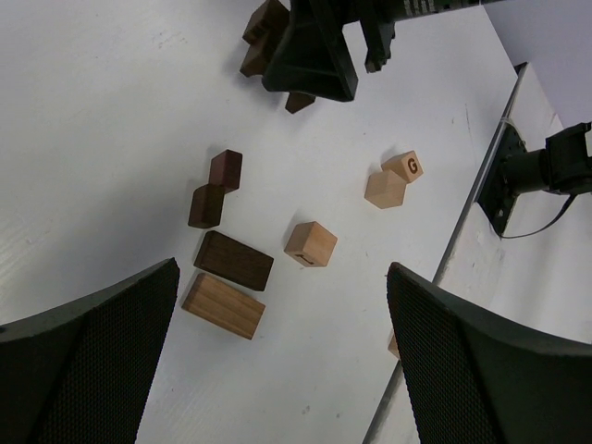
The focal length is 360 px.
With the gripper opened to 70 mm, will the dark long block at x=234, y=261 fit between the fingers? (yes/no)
Yes.
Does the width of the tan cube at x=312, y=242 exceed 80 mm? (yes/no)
No.
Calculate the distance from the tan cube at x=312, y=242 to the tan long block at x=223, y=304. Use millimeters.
90 mm.
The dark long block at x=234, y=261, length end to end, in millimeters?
60 mm.
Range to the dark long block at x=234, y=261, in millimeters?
283 mm.
